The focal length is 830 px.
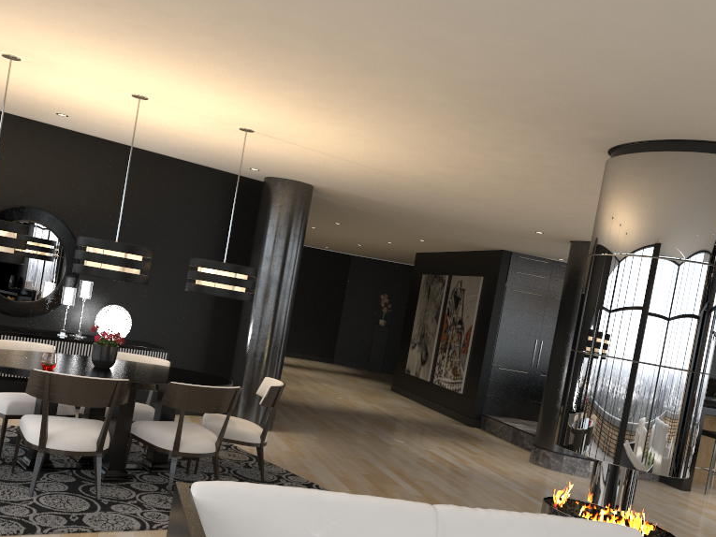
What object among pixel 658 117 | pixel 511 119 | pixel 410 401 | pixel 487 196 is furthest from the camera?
pixel 410 401

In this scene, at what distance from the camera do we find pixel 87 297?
8014 mm

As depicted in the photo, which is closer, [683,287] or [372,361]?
[683,287]

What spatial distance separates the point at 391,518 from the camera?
3.11 meters

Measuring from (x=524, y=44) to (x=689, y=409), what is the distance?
7.39 feet

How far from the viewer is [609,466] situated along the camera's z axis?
4.81 meters

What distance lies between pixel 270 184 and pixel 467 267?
5548 mm

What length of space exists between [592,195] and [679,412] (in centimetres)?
271

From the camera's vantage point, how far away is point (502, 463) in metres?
9.54

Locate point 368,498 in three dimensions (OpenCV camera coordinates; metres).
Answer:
(0.04, 0.89, 3.16)

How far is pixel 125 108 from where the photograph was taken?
21.4ft

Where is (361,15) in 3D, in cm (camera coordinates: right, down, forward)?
(1, -106, 358)

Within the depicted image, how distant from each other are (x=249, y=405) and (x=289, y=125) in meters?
3.75

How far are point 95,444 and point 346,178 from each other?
3.92m

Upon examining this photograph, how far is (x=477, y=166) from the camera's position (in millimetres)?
6467

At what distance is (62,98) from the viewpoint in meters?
6.57

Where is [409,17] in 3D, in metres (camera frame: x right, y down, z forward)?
(0.21, -1.03, 3.51)

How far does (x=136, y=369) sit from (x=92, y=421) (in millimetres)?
736

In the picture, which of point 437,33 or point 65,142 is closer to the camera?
point 437,33

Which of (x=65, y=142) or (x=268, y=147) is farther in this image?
(x=65, y=142)

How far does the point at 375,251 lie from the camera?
699 inches

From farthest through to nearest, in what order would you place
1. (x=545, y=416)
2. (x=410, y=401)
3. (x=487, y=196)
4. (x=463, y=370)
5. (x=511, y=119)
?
1. (x=410, y=401)
2. (x=463, y=370)
3. (x=545, y=416)
4. (x=487, y=196)
5. (x=511, y=119)

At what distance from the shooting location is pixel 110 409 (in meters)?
5.19
